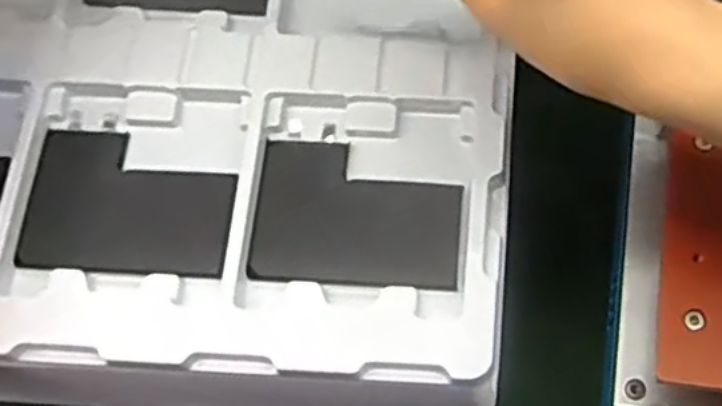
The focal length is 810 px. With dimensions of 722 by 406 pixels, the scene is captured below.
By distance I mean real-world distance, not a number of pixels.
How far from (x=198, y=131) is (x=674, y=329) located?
229 millimetres

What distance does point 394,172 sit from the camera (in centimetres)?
36.3

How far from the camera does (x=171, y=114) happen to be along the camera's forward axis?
0.38m

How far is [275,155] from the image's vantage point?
0.37 metres

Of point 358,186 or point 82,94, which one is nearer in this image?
point 358,186

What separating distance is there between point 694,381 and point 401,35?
203mm

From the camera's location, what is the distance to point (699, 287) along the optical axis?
339 mm

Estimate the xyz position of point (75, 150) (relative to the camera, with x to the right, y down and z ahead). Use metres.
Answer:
(-0.125, -0.023, 0.386)

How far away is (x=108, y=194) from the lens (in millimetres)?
375

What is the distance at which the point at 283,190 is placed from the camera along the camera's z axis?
367 mm

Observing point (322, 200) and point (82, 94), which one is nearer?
point (322, 200)

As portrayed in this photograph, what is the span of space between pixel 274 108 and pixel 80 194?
0.09 m

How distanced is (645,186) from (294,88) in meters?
0.18

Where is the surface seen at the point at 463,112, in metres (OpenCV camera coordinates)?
(0.046, -0.040, 0.360)

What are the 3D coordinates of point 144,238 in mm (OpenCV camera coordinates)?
(-91, 16, 363)

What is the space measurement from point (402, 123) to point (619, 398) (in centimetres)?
16.7

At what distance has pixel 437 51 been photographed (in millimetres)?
368

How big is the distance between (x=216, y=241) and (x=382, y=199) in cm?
7.2

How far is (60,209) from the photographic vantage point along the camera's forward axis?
1.239 feet

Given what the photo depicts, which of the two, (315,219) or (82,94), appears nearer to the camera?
(315,219)

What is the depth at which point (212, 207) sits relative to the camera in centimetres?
36.0
